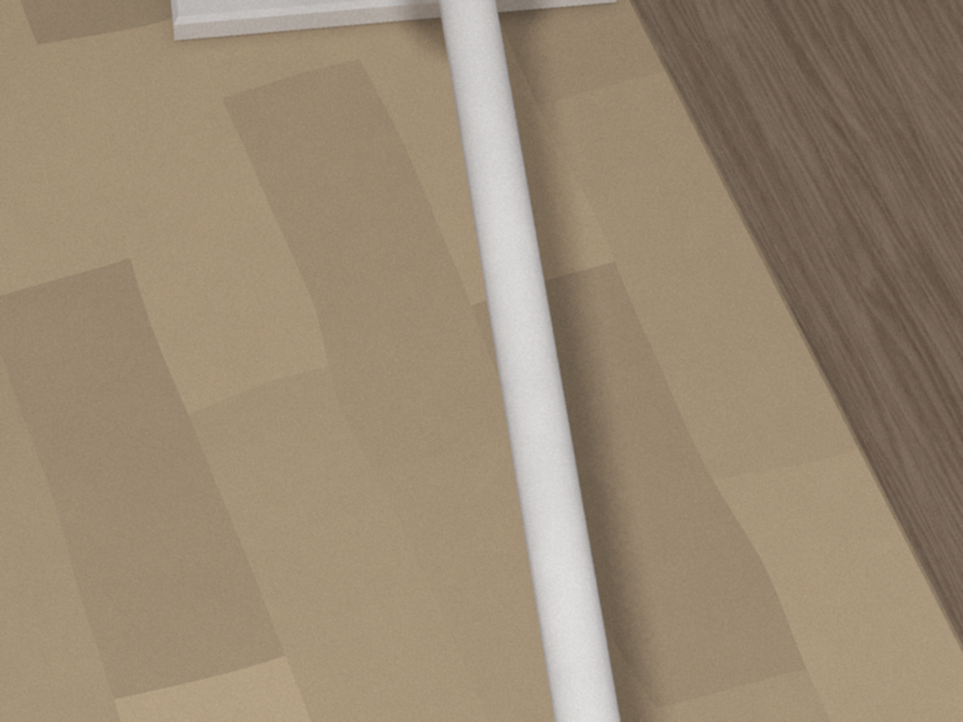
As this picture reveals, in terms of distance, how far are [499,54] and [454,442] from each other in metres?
0.238

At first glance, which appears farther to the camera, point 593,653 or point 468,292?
point 468,292

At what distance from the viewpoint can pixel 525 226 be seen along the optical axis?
108.1 centimetres

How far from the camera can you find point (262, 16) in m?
1.438

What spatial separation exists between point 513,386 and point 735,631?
261 mm

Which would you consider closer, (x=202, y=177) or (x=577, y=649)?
(x=577, y=649)

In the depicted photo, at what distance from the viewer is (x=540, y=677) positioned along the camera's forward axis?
50.13 inches

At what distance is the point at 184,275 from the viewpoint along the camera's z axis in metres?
1.376

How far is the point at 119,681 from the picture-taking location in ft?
4.172

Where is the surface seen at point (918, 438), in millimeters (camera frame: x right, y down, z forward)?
(235, 42, 2167)

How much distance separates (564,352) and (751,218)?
3.018 ft

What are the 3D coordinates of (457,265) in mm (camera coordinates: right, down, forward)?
(-8, -33, 1379)

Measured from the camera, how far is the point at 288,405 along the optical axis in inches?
52.79

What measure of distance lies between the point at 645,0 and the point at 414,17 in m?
0.933

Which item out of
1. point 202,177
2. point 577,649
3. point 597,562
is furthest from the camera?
point 202,177

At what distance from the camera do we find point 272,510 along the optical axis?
4.310 ft

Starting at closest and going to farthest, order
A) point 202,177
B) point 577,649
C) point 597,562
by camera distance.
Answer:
point 577,649, point 597,562, point 202,177

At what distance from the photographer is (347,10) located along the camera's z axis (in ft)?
4.728

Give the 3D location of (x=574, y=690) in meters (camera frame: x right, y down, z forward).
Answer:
(0.023, 0.081, 0.986)

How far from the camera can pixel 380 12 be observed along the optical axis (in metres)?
1.444

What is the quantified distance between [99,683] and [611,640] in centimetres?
16.3

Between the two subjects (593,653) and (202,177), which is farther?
(202,177)

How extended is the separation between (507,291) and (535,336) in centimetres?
1.7
